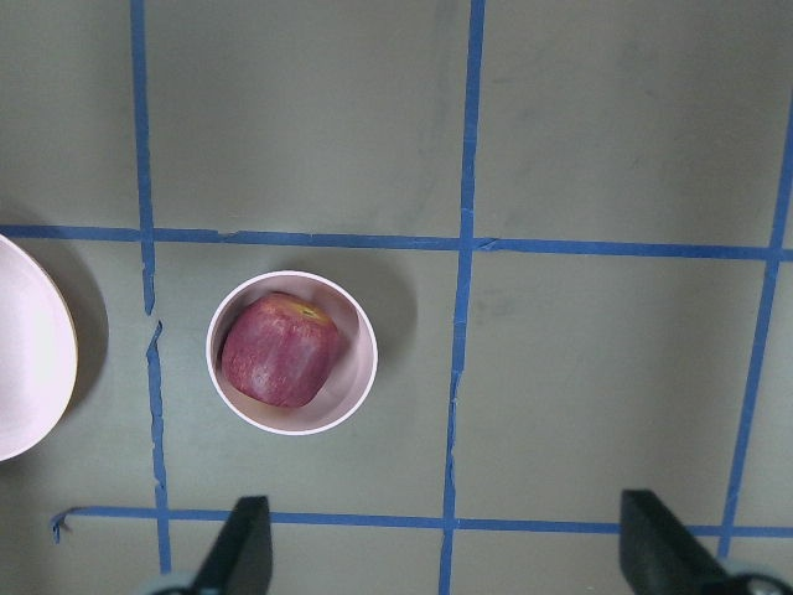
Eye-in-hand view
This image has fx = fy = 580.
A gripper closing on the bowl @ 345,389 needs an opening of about twelve centimetres.
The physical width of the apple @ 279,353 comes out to eight centimetres.
